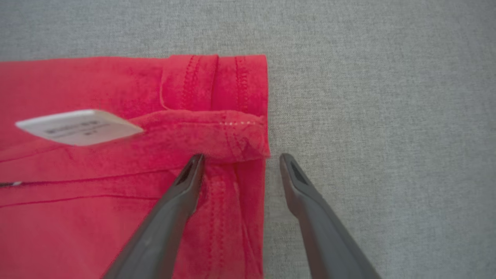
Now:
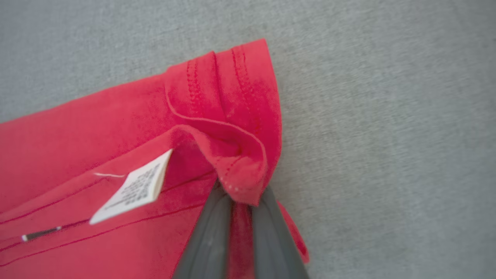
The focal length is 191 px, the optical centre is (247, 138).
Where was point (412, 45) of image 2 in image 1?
[432, 63]
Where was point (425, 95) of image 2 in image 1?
[438, 106]
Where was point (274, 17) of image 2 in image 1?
[322, 12]
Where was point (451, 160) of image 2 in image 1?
[453, 164]
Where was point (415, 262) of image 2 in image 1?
[414, 252]
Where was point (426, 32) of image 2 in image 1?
[444, 56]
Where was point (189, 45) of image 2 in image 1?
[243, 17]
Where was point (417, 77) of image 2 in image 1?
[433, 90]
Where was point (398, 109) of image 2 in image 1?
[416, 112]
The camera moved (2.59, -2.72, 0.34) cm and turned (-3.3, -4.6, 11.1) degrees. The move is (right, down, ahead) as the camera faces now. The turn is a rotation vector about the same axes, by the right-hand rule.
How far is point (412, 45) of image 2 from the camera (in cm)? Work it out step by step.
In image 1: (432, 63)
Lens distortion: too large to triangulate
Estimated depth ~ 10.4 cm
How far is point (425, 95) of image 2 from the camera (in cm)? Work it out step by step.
In image 1: (438, 106)
Lens distortion: too large to triangulate
Estimated depth ~ 10.1 cm
